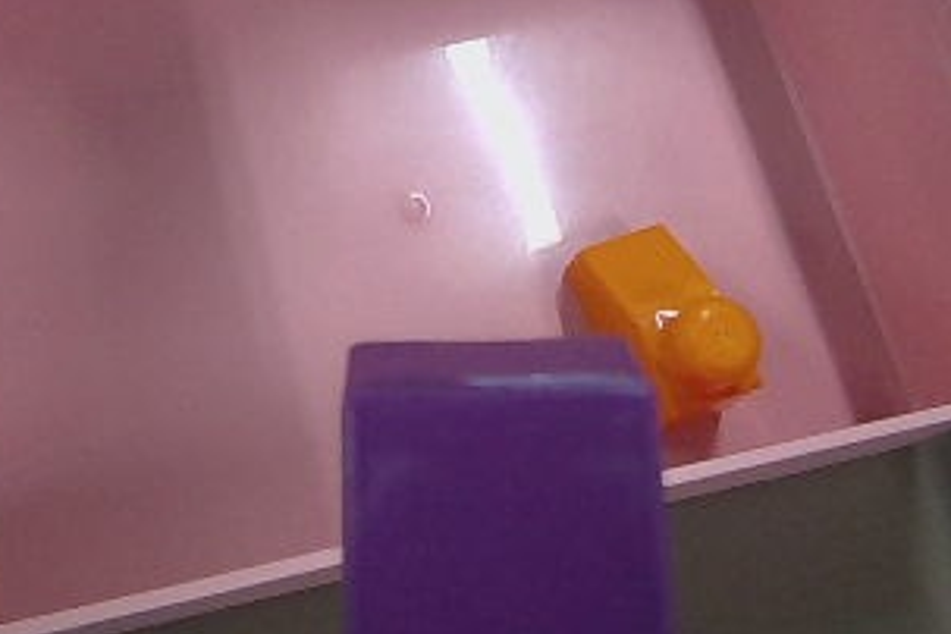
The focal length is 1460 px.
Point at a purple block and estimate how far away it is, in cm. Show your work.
Position in the image: (506, 541)
Endpoints: (350, 616), (670, 613)
Apparent size = √((670 - 350)² + (616 - 613)²) = 320 px
True size ≈ 3.0 cm
Distance = focal length · true size / apparent size = 1460 · 3.0 / 320 = 13.7 cm
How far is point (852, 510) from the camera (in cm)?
47.4
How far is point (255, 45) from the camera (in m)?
0.52
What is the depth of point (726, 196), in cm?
51.7
